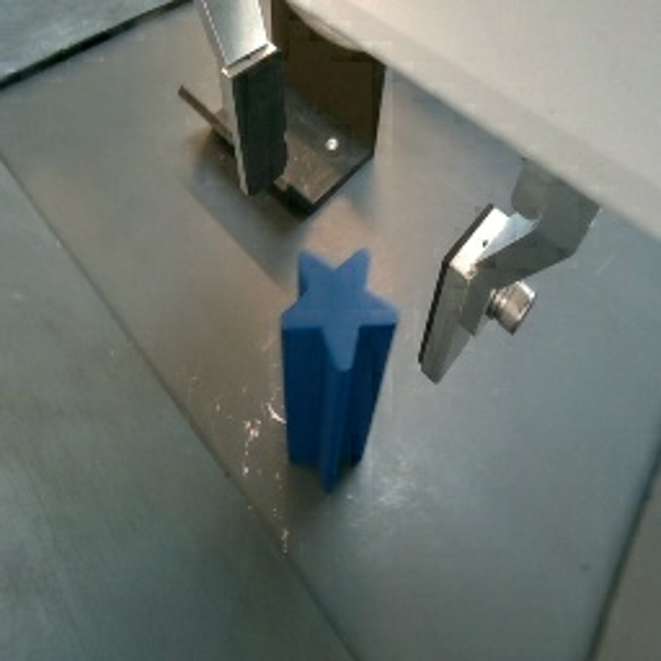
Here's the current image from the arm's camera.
the point at (140, 571) z distance from camera ... 0.148 m
measured depth of the point at (308, 308) ... 0.147 m
the point at (396, 357) depth from viewpoint ... 0.258 m
farther target (the point at (197, 447), the point at (117, 592)) ... the point at (197, 447)
